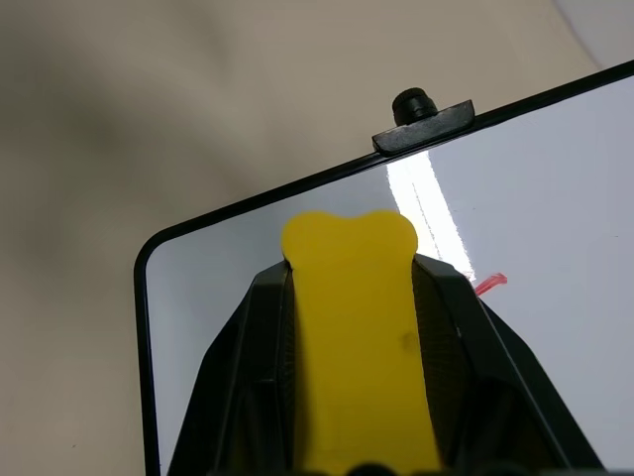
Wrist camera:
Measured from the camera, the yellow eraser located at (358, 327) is 88 millimeters away.
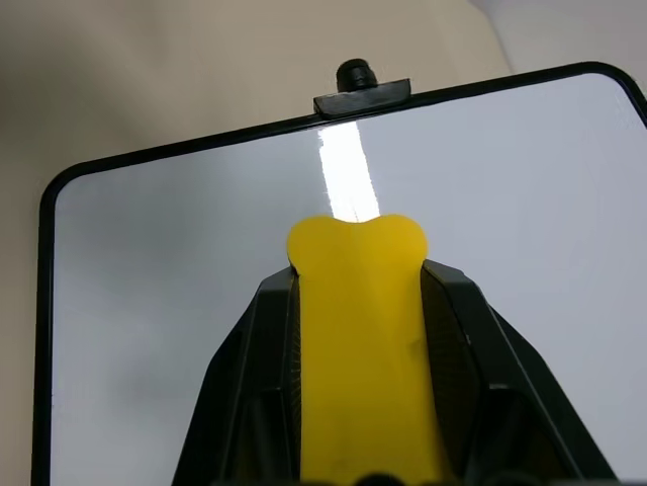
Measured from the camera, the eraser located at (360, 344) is 84 millimeters away.
